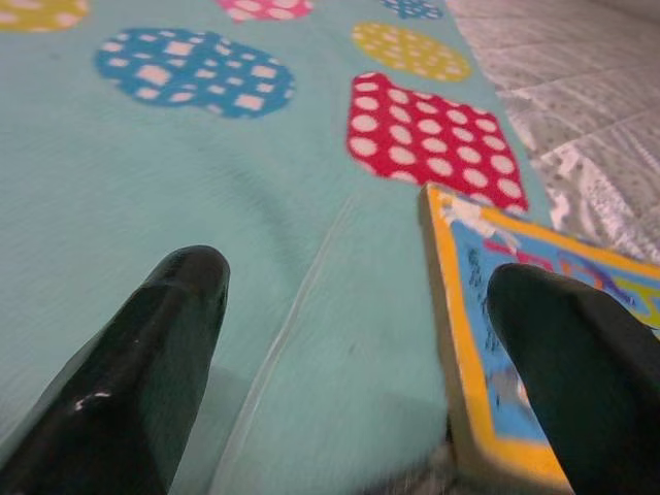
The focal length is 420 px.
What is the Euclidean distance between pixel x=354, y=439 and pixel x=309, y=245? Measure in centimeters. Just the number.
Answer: 8.5
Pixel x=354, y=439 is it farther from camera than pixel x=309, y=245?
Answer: No.
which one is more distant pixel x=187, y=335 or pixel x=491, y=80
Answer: pixel x=491, y=80
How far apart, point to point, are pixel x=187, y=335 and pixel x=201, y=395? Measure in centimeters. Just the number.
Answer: 1.9
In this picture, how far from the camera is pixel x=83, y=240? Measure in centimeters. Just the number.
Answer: 16.2
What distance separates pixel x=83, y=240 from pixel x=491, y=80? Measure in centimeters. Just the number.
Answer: 42.6
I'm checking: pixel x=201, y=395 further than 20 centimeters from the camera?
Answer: No.
